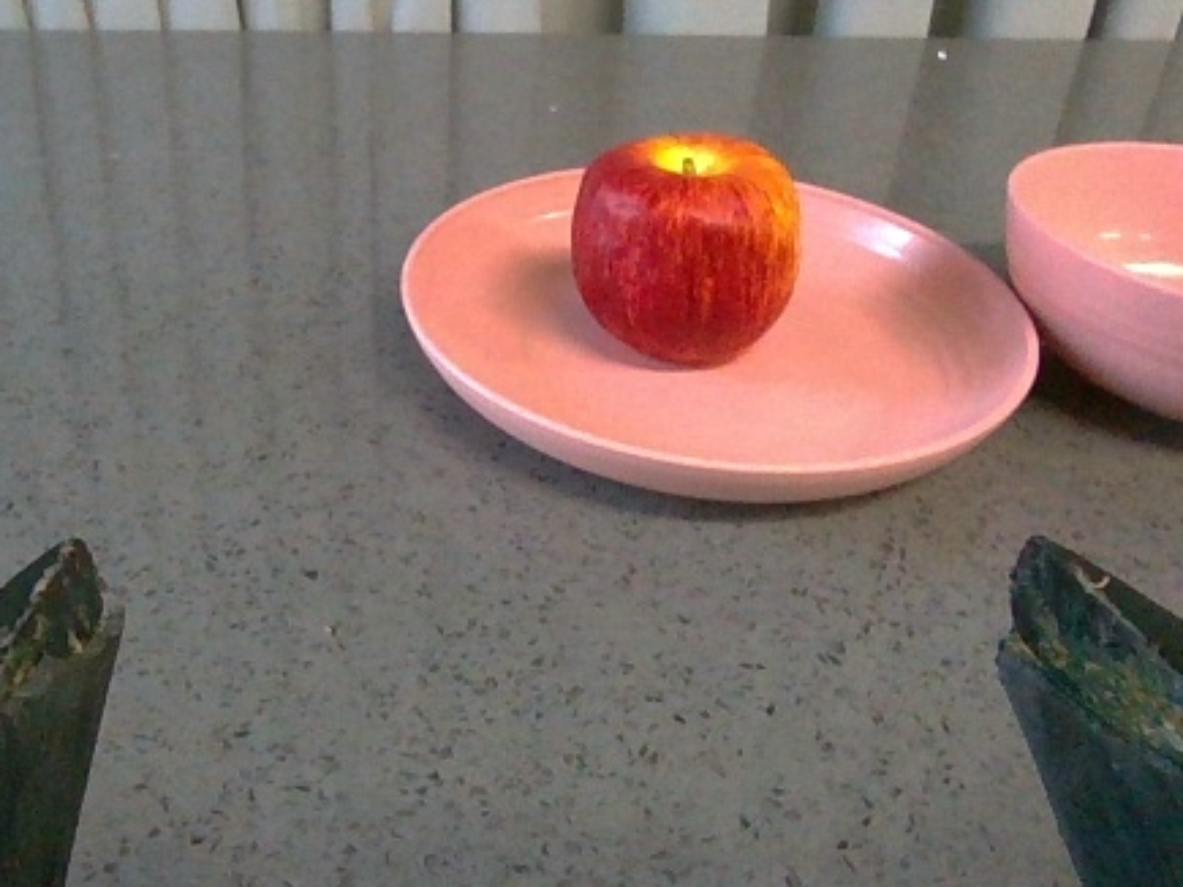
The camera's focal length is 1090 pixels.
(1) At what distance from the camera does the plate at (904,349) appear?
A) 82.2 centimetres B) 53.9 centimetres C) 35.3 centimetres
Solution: C)
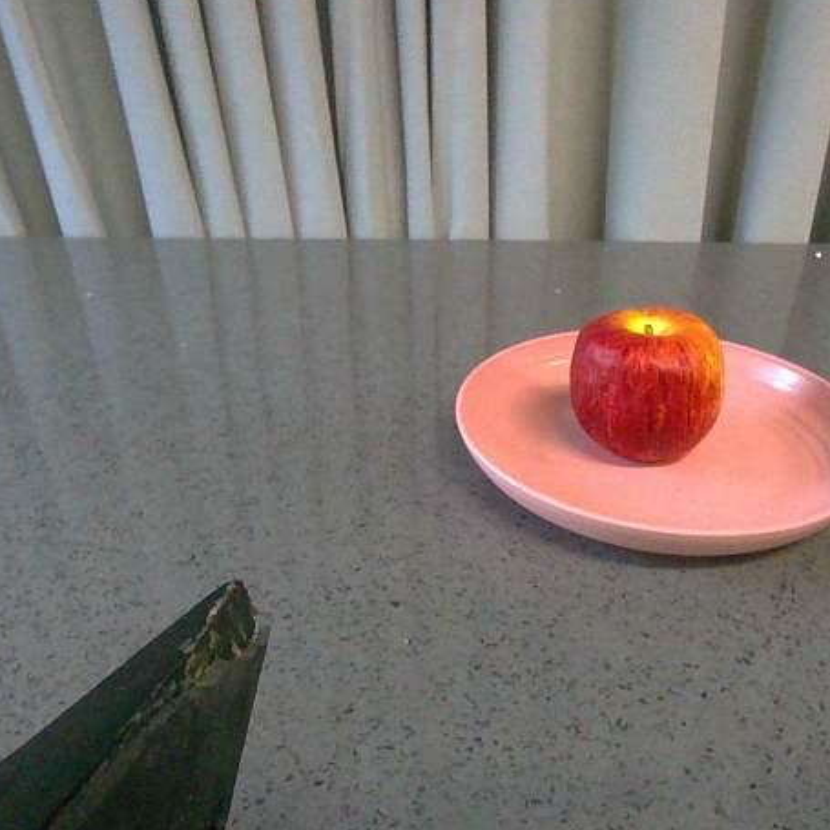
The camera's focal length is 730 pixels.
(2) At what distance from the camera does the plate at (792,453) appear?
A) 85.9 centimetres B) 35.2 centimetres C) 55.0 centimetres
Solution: B)
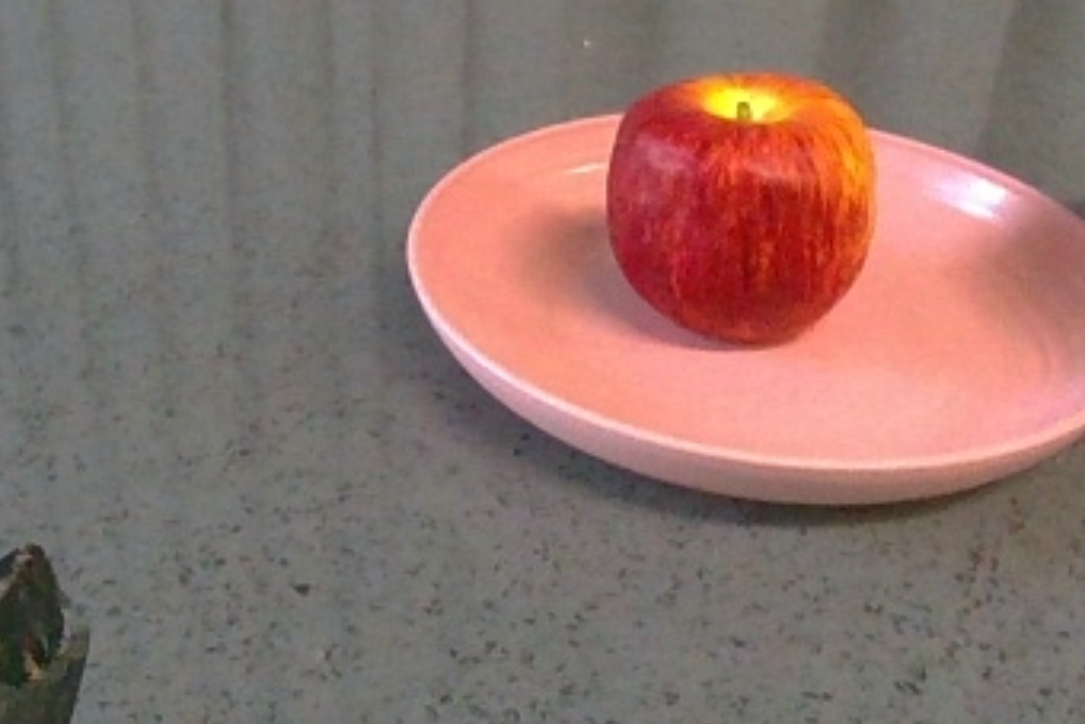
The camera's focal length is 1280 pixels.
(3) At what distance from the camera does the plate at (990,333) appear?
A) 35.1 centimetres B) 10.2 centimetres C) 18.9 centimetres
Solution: A)
